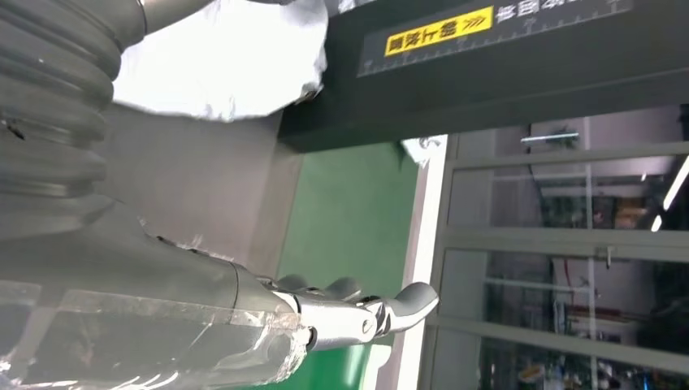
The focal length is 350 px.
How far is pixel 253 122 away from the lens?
0.324 metres

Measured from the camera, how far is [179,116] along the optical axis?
0.875 feet

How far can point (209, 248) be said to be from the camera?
28.3 cm
